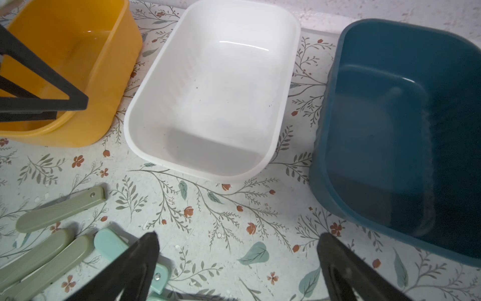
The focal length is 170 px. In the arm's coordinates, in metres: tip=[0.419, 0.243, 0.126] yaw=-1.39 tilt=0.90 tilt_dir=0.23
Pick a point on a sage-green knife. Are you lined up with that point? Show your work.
Sage-green knife: pixel (66, 208)
Where the gripper would land if lowered straight down: (244, 237)
Gap right in the image: about -0.217 m
Gap up in the image: about 0.026 m
Image right, in the arm's axes = (cos(yaw), sin(yaw)) = (cos(-1.39), sin(-1.39)) = (0.180, -0.984)
Image up, in the arm's axes = (-sin(yaw), cos(yaw)) = (0.984, 0.180)
Move = gap right * image right + gap up * image up = -0.217 * (0.180, -0.984) + 0.026 * (0.984, 0.180) = (-0.013, 0.218) m
Target = tip + move = (0.419, 0.243) + (-0.013, 0.218) = (0.406, 0.461) m
Length of the move = sqrt((-0.013)^2 + 0.218^2) = 0.218 m
Lined up (within 0.02 m)? 0.218 >= 0.02, so no
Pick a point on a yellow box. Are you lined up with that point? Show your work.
Yellow box: pixel (84, 36)
Where the gripper would land if lowered straight down: (244, 237)
Gap right in the image: about -0.292 m
Gap up in the image: about 0.303 m
Image right, in the arm's axes = (cos(yaw), sin(yaw)) = (cos(-1.39), sin(-1.39)) = (0.180, -0.984)
Image up, in the arm's axes = (-sin(yaw), cos(yaw)) = (0.984, 0.180)
Move = gap right * image right + gap up * image up = -0.292 * (0.180, -0.984) + 0.303 * (0.984, 0.180) = (0.246, 0.342) m
Target = tip + move = (0.419, 0.243) + (0.246, 0.342) = (0.665, 0.585) m
Length of the move = sqrt(0.246^2 + 0.342^2) = 0.421 m
Lined up (within 0.02 m)? 0.421 >= 0.02, so no
